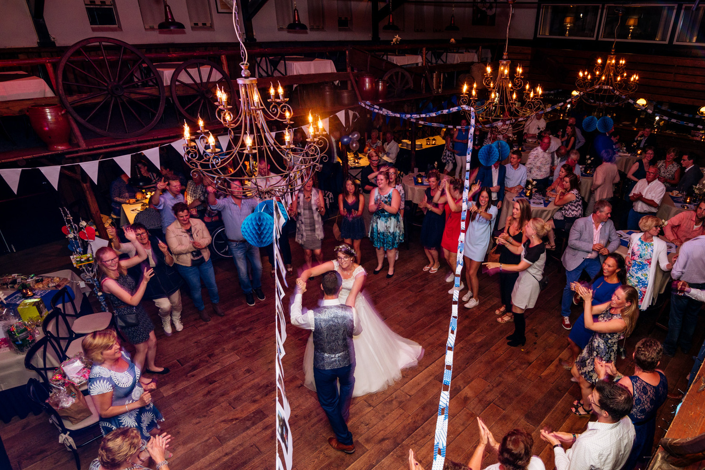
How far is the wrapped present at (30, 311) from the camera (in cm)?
360.5
